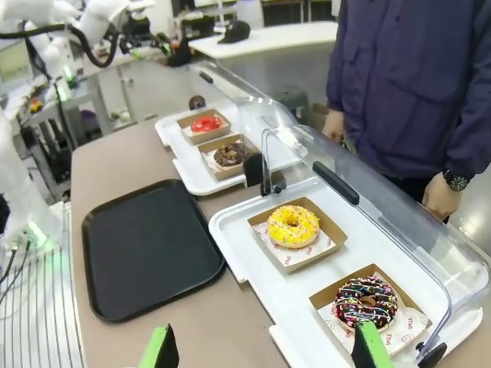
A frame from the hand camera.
Nearer to camera: the yellow donut located at (x=292, y=226), or the paper located at (x=409, y=323)?
Options: the yellow donut | the paper
the paper
The yellow donut located at (x=292, y=226) width?
Options: 3.5 in | 2.0 in | 6.4 in
3.5 in
Which is farther out, the white tray located at (x=323, y=367) or the black tray located at (x=149, y=247)?
Options: the white tray | the black tray
the black tray
depth of the sprinkled chocolate donut located at (x=366, y=298)
Options: 18.4 in | 39.7 in | 4.0 in | 8.5 in
18.4 in
Quick check: how far is the sprinkled chocolate donut located at (x=366, y=298) from the white tray located at (x=323, y=367)?
Options: 4.6 in | 6.5 in
4.6 in
